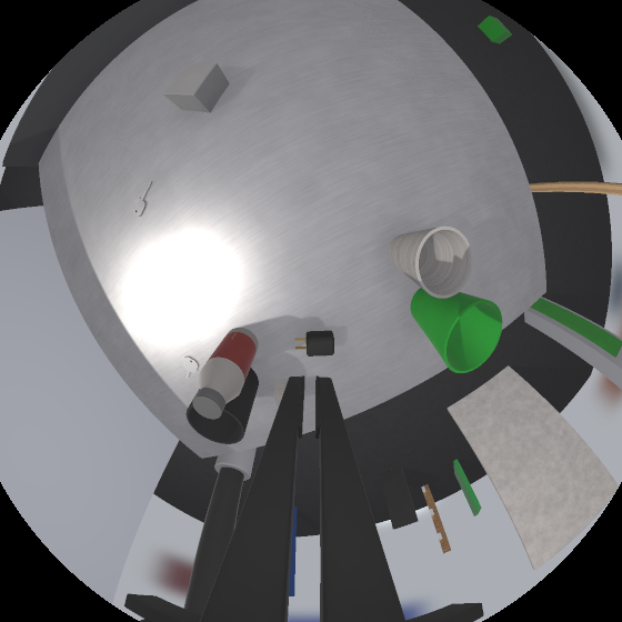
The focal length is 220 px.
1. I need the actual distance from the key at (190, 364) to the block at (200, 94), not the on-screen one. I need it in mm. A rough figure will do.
~385 millimeters.
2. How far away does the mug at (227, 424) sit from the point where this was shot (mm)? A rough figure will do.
~274 millimeters.
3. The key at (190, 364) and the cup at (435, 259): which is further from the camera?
The key.
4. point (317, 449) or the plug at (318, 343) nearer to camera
The plug at (318, 343).
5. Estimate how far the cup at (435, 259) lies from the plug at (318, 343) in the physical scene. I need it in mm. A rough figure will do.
~175 millimeters.
